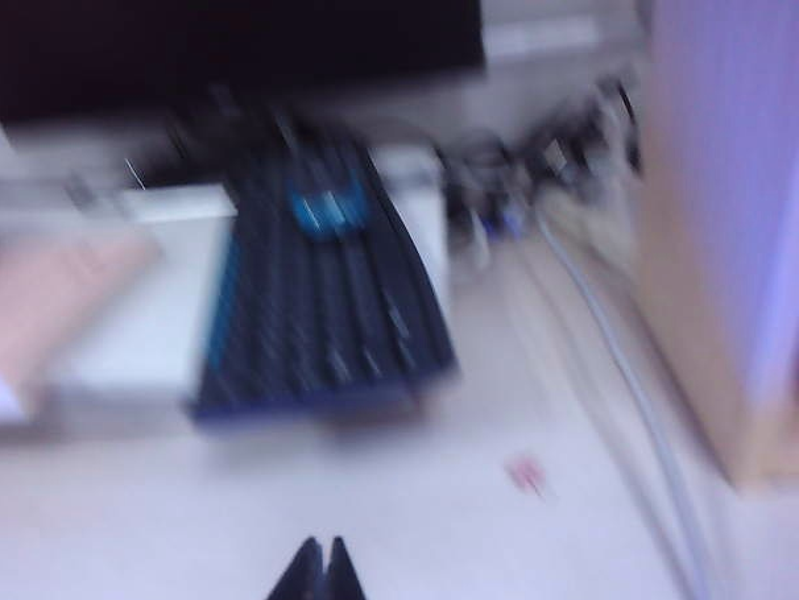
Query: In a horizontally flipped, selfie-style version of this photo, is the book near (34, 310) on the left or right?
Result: right
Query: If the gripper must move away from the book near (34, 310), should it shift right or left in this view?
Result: right
